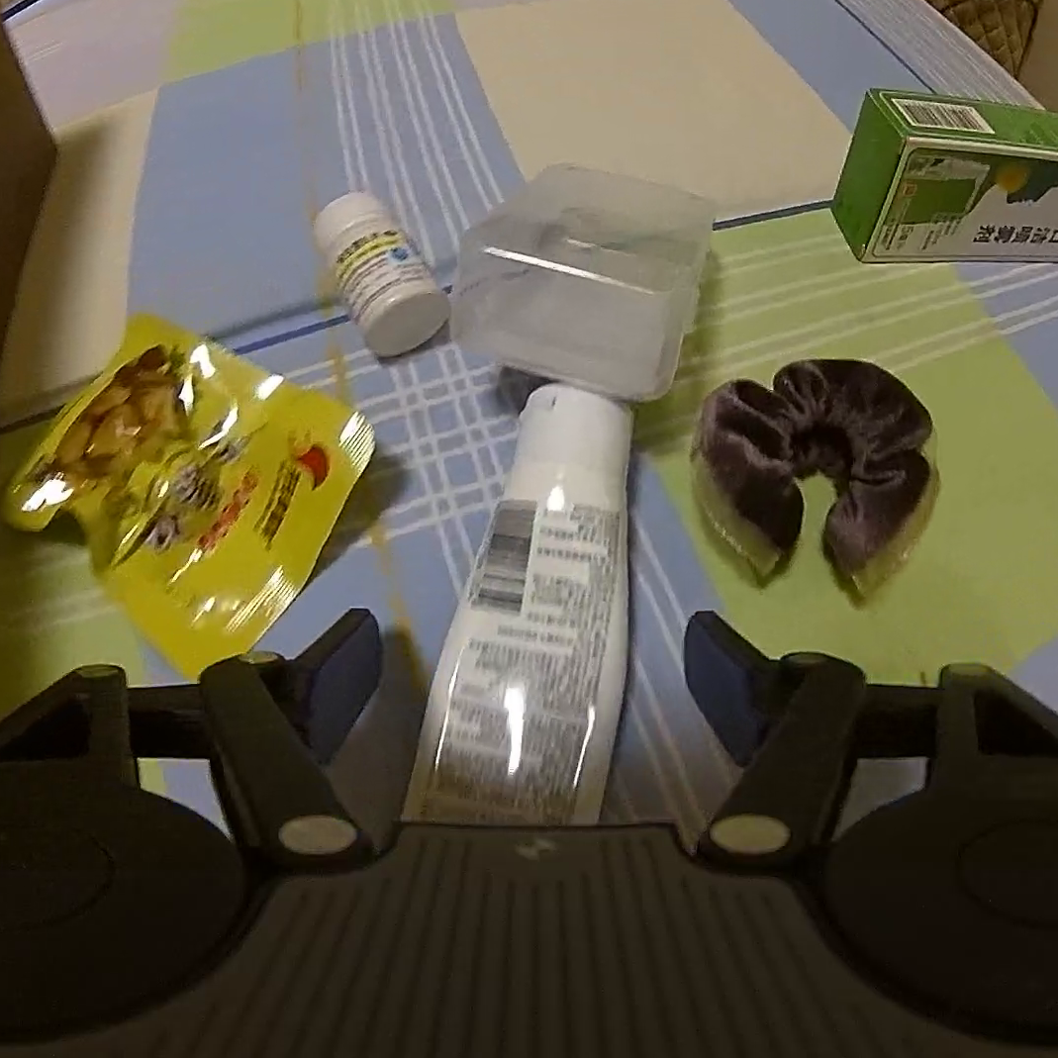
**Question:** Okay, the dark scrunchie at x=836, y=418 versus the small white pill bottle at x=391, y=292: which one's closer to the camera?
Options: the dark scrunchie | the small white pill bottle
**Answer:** the dark scrunchie

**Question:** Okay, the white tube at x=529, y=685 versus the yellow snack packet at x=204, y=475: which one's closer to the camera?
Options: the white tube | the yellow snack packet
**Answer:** the white tube

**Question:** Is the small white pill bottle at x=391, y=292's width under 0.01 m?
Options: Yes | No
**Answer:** No

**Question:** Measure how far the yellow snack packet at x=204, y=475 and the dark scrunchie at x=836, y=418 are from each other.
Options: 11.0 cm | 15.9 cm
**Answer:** 15.9 cm

